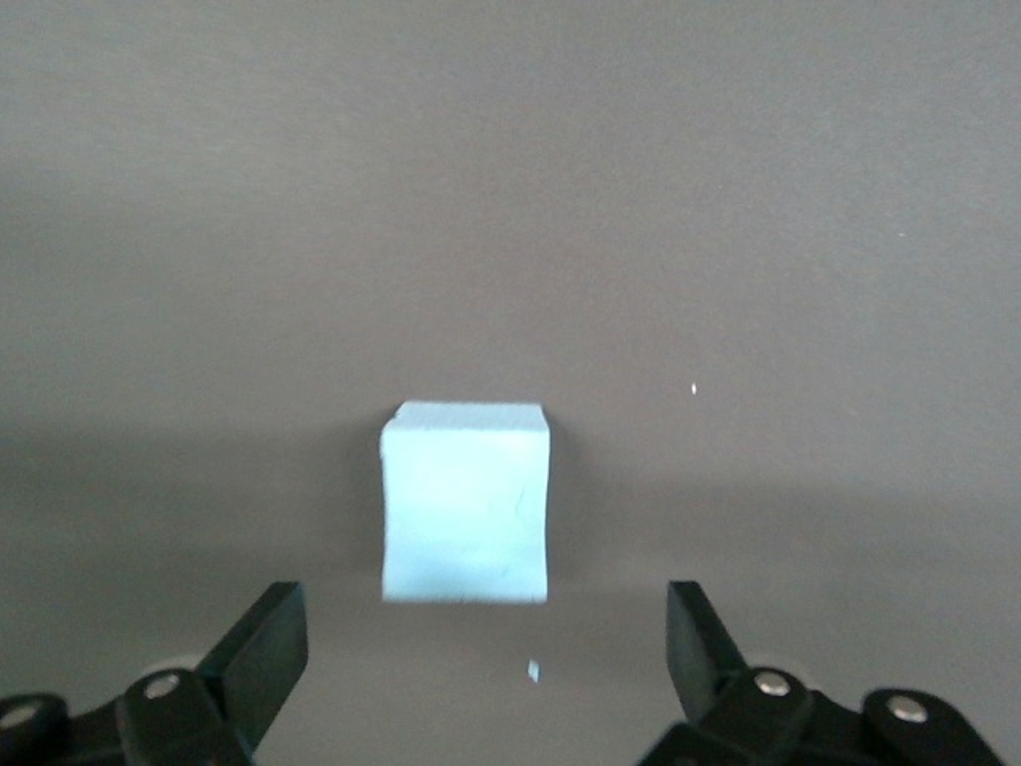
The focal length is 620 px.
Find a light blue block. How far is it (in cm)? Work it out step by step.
Location: (466, 466)
Opposite edges: (385, 501), (544, 501)
Apparent size = 544 - 385 = 159 px
True size: about 5.5 cm
Depth = focal length * true size / apparent size = 620 * 5.5 / 159 = 21.4 cm
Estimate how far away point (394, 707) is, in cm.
28.7
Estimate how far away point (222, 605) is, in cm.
27.4
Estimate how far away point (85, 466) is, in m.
0.261
